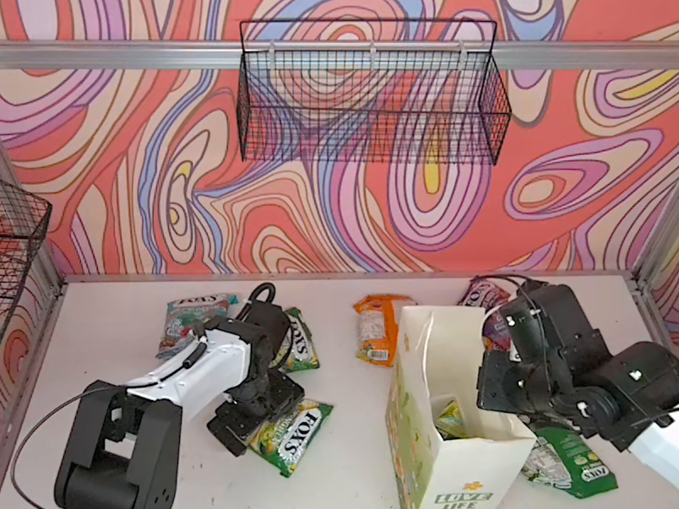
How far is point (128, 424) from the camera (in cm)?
58.5
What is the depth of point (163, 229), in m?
1.190
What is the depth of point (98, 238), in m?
1.209
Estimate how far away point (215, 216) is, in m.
1.176
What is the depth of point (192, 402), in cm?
62.6
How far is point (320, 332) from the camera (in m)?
1.138
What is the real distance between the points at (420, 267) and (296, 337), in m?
0.335
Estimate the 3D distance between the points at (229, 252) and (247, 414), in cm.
46.9
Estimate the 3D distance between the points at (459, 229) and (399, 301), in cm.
19.9
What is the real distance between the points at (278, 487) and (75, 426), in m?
0.447
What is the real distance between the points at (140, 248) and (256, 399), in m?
0.546
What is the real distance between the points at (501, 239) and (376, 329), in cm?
34.0
